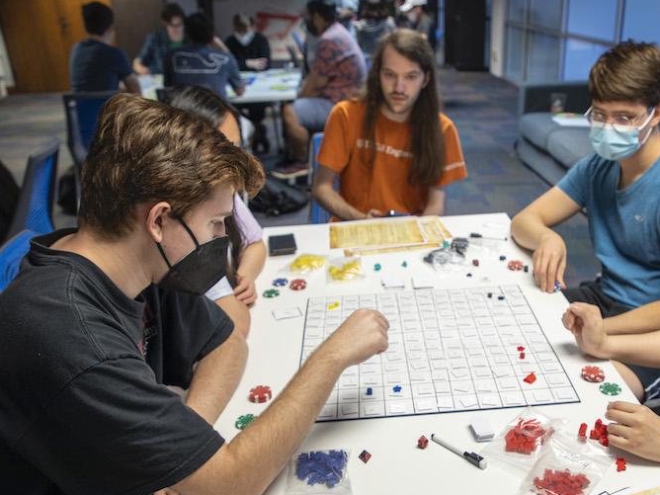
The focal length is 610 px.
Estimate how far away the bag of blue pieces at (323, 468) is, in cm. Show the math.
Edge pixels: (294, 468), (346, 468)
True size ~ 9.4 cm
Size in the image = 346 - 294 = 52 px
Depth = focal length * true size / size in the image = 610 * 9.4 / 52 = 110.3 cm
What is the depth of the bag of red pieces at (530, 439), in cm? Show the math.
Edge pixels: (504, 435), (547, 435)
True size ~ 8.1 cm
Size in the image = 547 - 504 = 43 px
Depth = focal length * true size / size in the image = 610 * 8.1 / 43 = 114.9 cm
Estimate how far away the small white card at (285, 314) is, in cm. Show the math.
Edge pixels: (272, 315), (301, 311)
True size ~ 7.9 cm
Size in the image = sqrt((301 - 272)**2 + (315 - 311)**2) = 29 px
Depth = focal length * true size / size in the image = 610 * 7.9 / 29 = 166.2 cm
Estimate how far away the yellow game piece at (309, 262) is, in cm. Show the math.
Edge pixels: (290, 263), (324, 263)
True size ~ 11.1 cm
Size in the image = 324 - 290 = 34 px
Depth = focal length * true size / size in the image = 610 * 11.1 / 34 = 199.1 cm
